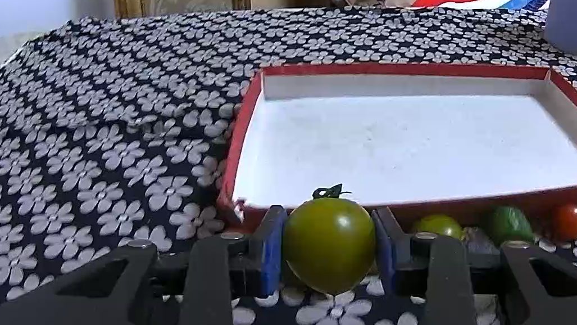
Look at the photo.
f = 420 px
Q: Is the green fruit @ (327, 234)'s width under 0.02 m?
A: no
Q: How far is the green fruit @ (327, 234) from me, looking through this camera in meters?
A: From the lens, the green fruit @ (327, 234) is about 0.131 m away.
